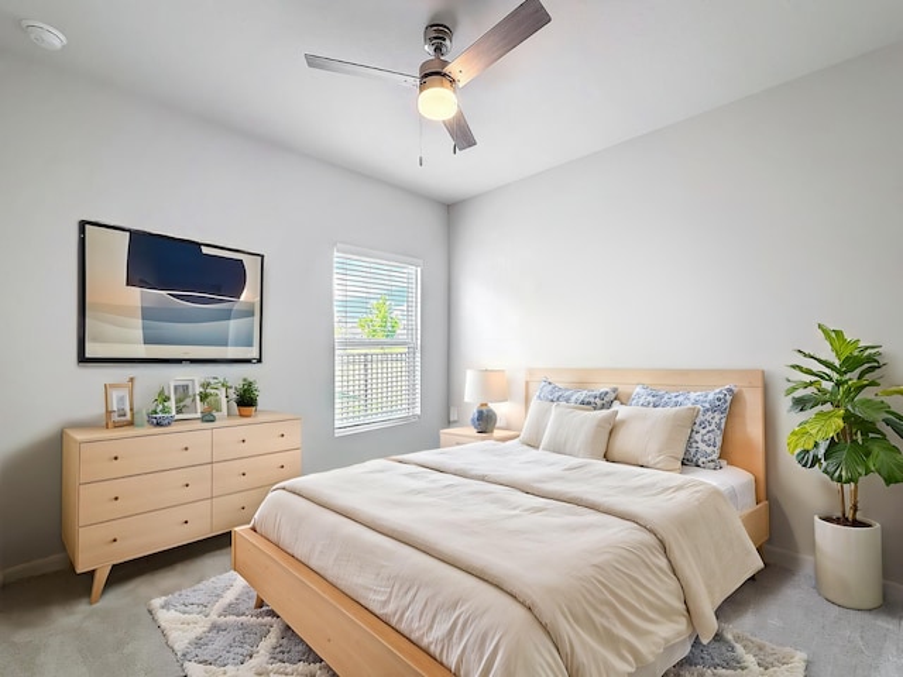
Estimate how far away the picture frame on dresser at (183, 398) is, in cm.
296.3
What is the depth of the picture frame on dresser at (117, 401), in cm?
265.8
